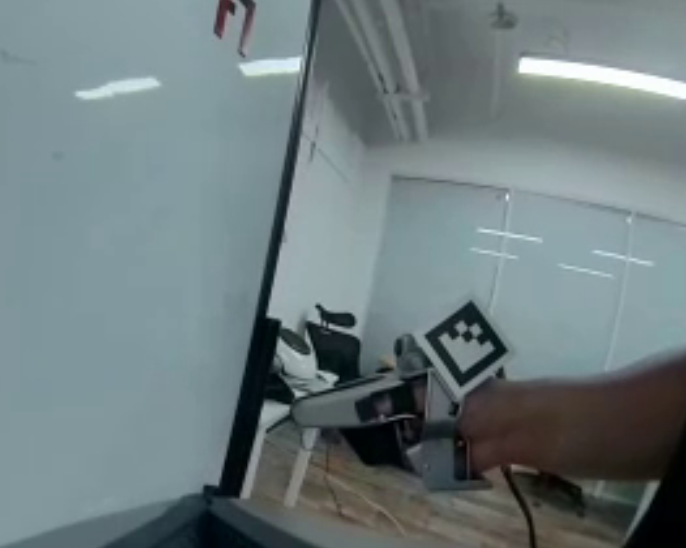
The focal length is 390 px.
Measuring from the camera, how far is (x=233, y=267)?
0.339 m

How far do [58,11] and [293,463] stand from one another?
2.624 m

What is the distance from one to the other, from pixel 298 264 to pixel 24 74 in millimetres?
2683

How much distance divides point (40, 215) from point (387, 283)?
3751 mm

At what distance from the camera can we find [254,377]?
16.00 inches

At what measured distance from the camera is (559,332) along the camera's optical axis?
11.293 feet

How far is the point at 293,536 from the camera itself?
0.081 metres

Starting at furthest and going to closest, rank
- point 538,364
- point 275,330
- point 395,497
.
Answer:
point 538,364, point 395,497, point 275,330

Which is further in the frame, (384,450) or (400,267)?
(400,267)

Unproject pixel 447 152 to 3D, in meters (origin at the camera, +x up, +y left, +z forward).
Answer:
(1.121, -1.002, 3.833)

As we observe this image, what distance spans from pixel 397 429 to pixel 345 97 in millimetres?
3342

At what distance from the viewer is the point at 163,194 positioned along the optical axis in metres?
0.235

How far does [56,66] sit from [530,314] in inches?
150.92

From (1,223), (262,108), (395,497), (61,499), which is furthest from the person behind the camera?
(395,497)

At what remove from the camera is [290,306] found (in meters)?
2.790

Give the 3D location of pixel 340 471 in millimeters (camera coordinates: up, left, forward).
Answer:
(-1331, -43, 2572)

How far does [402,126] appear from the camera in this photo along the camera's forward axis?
11.858ft

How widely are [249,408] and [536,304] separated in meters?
3.581

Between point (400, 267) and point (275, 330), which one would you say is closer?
point (275, 330)

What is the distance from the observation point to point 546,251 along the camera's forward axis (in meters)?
3.545

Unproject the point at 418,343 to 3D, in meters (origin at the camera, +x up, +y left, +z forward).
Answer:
(-0.056, -0.063, 0.336)

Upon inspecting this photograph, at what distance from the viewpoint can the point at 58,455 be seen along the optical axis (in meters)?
0.172
